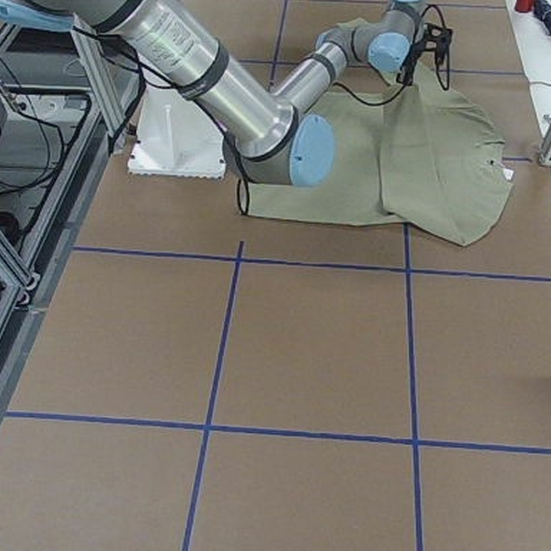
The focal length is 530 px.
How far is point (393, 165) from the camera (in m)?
1.43
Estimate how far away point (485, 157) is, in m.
1.45
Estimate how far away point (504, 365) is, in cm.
109.7
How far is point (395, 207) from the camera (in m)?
1.32
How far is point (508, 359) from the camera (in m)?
1.11
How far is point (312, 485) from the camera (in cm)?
95.8
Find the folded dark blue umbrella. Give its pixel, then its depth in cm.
(544, 10), 203.1 cm
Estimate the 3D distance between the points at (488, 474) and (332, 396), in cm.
32.1
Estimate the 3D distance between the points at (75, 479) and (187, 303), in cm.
41.0
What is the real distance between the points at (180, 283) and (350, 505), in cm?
60.4
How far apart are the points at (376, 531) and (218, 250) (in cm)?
70.0
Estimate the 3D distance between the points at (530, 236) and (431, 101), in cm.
55.6
